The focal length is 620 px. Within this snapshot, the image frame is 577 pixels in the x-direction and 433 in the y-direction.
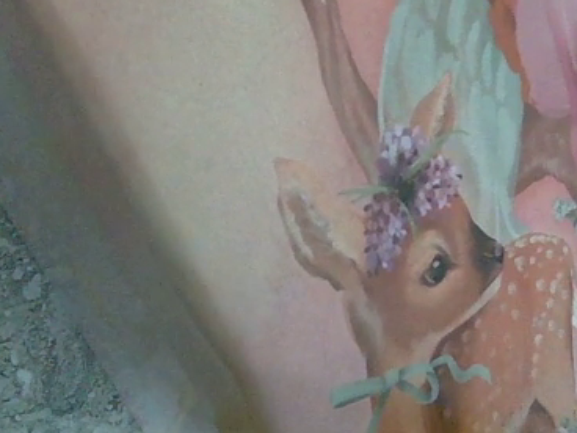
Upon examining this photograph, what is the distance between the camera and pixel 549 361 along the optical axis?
3.54 inches

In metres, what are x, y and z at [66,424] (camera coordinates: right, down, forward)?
(-0.047, 0.045, 0.136)

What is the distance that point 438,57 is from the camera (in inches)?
3.04

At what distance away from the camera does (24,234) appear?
129 mm

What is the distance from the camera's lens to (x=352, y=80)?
70 mm

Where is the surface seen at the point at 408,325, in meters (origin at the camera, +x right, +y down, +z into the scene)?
(0.015, 0.014, 0.076)

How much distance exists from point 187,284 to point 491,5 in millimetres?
55

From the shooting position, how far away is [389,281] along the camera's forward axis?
0.243 feet

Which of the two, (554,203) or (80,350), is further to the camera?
(80,350)

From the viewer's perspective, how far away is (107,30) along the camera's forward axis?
0.058m

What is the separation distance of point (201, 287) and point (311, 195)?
0.61 inches

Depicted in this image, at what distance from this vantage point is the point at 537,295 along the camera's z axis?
0.289 feet

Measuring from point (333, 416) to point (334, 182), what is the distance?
0.027 meters

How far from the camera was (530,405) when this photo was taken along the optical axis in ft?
0.288

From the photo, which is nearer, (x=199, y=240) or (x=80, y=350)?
(x=199, y=240)

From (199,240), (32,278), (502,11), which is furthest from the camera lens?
(32,278)

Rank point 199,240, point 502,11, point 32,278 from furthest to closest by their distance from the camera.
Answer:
point 32,278, point 502,11, point 199,240

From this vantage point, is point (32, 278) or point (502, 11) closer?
point (502, 11)

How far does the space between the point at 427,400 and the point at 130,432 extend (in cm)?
8.9

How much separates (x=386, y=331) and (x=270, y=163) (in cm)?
2.5

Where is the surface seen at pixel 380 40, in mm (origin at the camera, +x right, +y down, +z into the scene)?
(11, -21, 72)

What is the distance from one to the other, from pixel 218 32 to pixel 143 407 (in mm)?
99

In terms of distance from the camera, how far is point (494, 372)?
0.273 ft
